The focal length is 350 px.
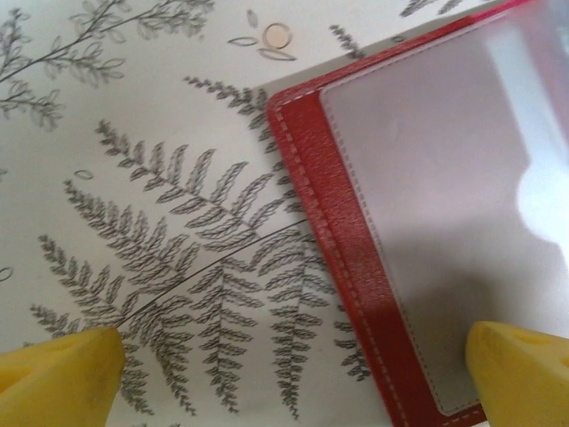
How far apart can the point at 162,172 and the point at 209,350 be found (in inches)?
2.11

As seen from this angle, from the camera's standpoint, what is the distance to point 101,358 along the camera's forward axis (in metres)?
0.085

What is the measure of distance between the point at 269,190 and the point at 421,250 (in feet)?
0.150

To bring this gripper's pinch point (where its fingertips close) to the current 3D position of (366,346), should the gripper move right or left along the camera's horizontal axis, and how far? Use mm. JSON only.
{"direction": "right", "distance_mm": 21}

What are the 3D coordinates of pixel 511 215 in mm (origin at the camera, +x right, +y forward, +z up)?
(62, 95, 0)

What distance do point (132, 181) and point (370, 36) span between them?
7.9 cm

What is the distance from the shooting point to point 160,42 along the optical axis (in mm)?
98

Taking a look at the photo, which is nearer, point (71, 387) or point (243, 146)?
point (71, 387)

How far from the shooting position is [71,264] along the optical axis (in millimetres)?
101

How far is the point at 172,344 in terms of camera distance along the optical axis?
0.102 meters

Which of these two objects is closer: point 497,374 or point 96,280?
point 497,374

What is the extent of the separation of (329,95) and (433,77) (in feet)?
0.096

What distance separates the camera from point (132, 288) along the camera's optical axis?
0.332ft

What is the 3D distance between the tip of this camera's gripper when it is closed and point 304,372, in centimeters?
1.4

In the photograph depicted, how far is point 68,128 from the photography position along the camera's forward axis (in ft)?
0.327

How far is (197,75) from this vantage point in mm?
98

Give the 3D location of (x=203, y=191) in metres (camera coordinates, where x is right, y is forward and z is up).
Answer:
(-0.024, 0.099, 0.006)

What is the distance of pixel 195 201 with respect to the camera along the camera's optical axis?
9.9 centimetres

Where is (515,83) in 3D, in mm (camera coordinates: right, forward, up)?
(63, 94, 36)

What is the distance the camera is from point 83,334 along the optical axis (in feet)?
0.277

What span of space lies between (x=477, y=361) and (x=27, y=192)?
0.134 metres

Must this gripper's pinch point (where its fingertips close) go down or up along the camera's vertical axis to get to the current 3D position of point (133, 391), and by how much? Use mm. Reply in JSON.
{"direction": "down", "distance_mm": 19}

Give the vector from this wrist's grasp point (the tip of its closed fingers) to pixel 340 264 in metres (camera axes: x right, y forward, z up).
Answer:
(0.013, 0.003, 0.020)

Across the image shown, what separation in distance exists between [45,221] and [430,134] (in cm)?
11.4

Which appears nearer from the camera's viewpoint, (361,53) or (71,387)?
(71,387)
